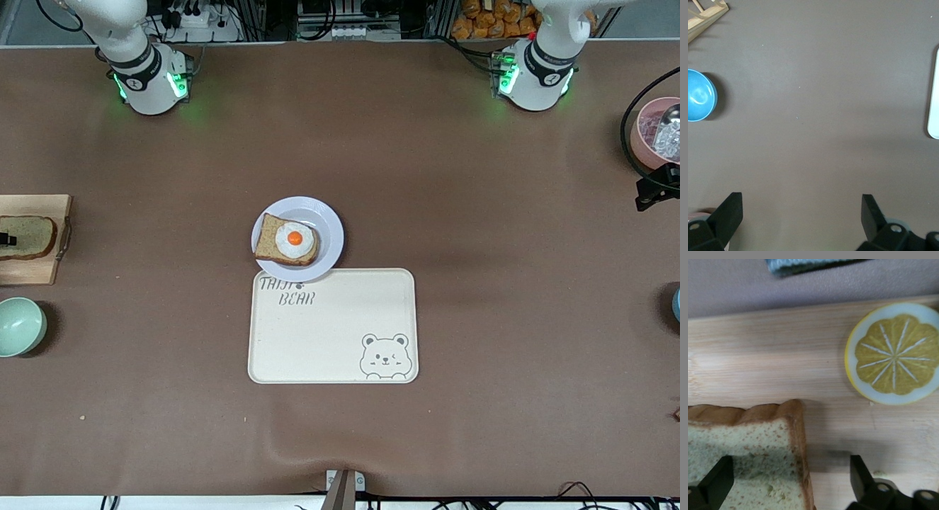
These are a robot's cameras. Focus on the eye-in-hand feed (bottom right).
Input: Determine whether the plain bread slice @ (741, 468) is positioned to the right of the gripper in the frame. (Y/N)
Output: N
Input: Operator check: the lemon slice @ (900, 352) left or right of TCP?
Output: right
